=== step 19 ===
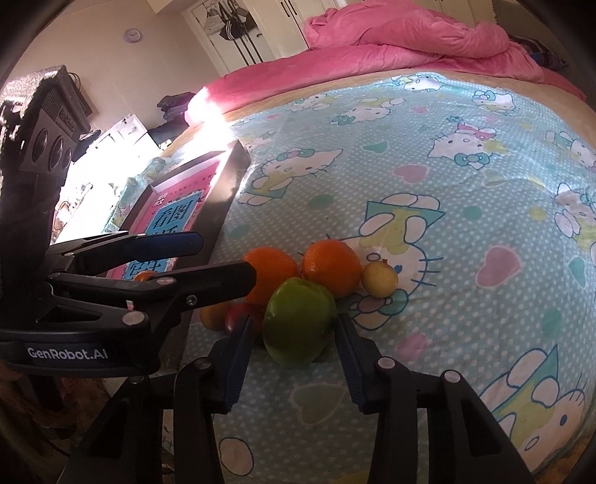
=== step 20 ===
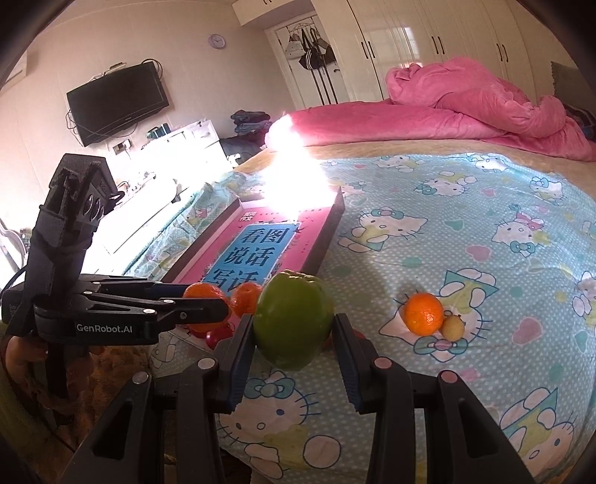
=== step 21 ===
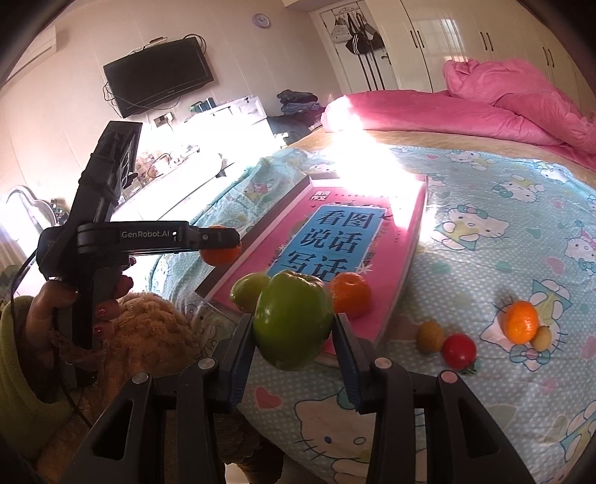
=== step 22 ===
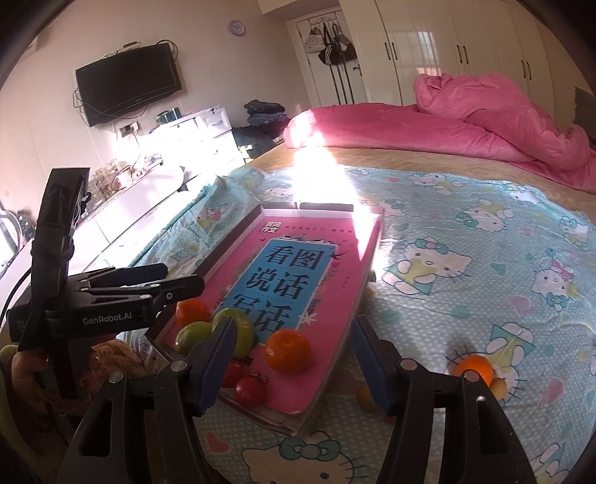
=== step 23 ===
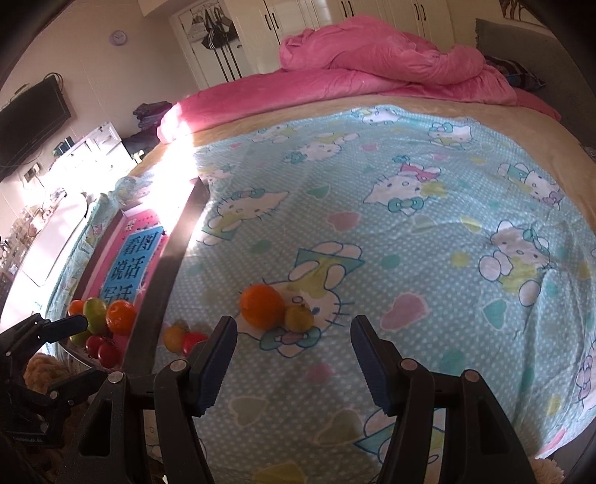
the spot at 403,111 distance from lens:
34.1 centimetres.
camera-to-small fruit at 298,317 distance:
17.0 centimetres.
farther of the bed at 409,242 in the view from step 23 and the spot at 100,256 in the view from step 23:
The spot at 100,256 in the view from step 23.
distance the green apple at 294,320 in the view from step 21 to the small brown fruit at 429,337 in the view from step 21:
12.8 centimetres.
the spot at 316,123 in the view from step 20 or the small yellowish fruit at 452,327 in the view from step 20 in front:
The small yellowish fruit at 452,327 in the view from step 20.
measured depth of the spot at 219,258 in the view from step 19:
20.6 centimetres.
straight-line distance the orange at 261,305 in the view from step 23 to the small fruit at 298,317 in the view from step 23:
2.9 centimetres.
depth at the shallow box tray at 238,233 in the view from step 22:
36.9 centimetres.
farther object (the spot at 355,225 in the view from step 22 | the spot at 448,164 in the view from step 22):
The spot at 448,164 in the view from step 22.
